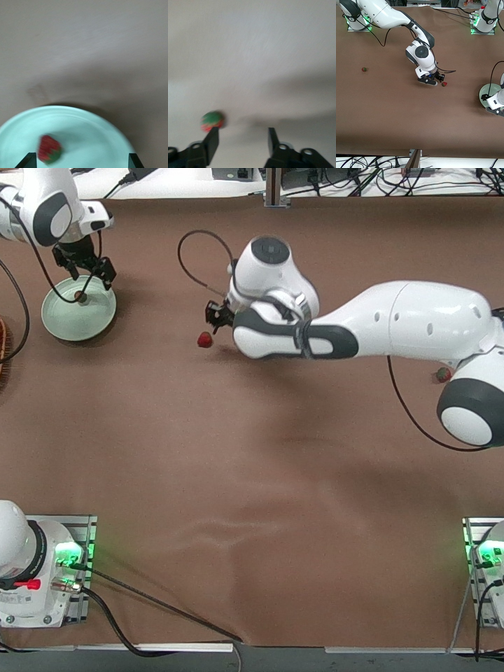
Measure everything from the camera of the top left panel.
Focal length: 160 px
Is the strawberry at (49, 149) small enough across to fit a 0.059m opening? Yes.
